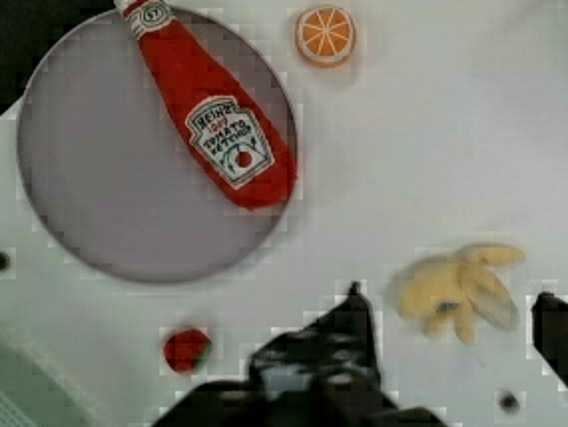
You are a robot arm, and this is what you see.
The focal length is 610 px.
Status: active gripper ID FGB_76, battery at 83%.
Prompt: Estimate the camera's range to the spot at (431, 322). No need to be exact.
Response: Approx. 55 cm.

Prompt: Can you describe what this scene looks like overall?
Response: A white surface seen from above holds a round grey plate with a red ketchup bottle lying across it. Around it are a toy orange slice, a small red item and a soft yellow toy. Dark gripper parts show at the bottom and right edges.

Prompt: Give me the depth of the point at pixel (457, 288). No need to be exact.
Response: Approx. 55 cm.

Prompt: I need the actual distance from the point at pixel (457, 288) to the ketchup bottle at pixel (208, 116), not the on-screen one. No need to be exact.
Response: Approx. 27 cm.

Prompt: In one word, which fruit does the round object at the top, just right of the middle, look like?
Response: Orange

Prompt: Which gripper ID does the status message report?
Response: The status message reports gripper ID FGB_76.

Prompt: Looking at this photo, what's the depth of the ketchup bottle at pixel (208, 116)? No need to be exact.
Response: Approx. 52 cm.

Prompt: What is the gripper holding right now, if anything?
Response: Nothing that can be seen.

